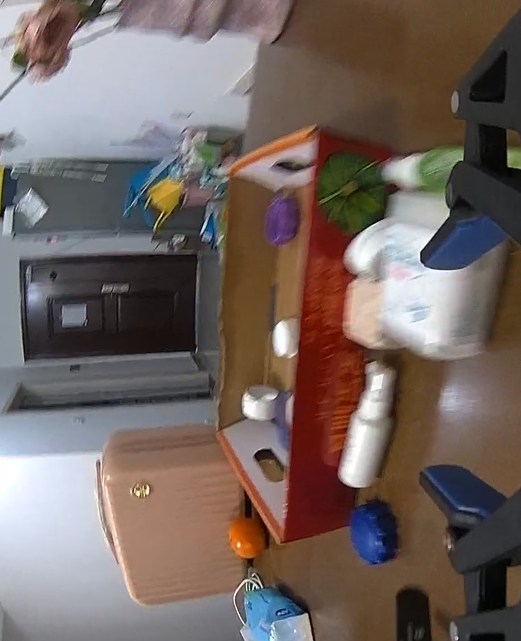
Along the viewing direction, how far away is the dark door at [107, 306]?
about 4.49 metres
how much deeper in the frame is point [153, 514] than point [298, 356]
about 0.29 metres
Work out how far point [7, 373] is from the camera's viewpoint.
about 4.01 metres
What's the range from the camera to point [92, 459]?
about 2.57 metres
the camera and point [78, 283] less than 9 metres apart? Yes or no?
yes
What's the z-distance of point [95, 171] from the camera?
about 2.67 metres
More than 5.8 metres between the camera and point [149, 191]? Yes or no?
no
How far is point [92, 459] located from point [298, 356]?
about 2.73 metres
